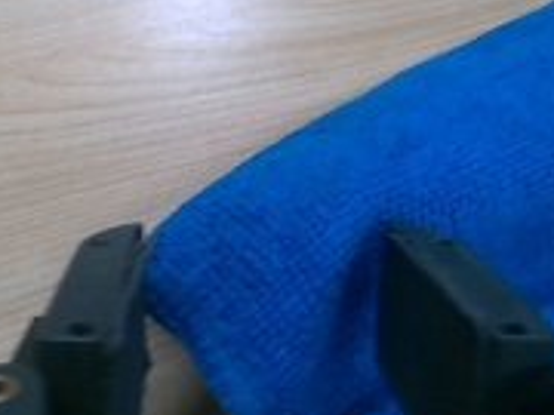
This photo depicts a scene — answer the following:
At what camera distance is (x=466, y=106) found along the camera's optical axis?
13.9 centimetres

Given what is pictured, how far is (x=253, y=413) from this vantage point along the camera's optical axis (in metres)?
0.09

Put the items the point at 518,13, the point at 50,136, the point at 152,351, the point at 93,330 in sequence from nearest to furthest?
the point at 93,330 → the point at 152,351 → the point at 50,136 → the point at 518,13

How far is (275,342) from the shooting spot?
0.09 m

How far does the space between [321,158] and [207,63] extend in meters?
0.10

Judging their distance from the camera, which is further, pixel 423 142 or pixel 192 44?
pixel 192 44

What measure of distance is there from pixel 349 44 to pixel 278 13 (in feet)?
0.08

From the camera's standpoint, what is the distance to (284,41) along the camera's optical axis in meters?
0.20

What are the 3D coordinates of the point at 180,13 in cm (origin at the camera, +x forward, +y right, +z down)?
(20.2, -3.0, -5.8)

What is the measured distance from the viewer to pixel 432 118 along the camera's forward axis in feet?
0.42

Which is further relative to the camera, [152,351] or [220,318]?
[152,351]

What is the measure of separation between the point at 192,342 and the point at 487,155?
5.8 cm

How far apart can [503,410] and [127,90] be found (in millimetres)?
133

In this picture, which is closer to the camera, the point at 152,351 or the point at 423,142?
the point at 423,142

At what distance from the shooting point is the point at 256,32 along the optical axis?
8.04 inches

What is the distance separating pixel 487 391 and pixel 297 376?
0.03 m

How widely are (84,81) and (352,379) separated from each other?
112mm

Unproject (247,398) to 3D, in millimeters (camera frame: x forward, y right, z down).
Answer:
(87, -4, 25)

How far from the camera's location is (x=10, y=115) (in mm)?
163

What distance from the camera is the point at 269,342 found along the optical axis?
0.09 m

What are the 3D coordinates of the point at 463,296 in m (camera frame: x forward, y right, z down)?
(0.080, 0.021, 0.010)

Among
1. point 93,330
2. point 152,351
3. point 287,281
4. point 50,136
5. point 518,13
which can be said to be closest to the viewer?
point 93,330

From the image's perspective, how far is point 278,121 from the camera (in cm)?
18.3
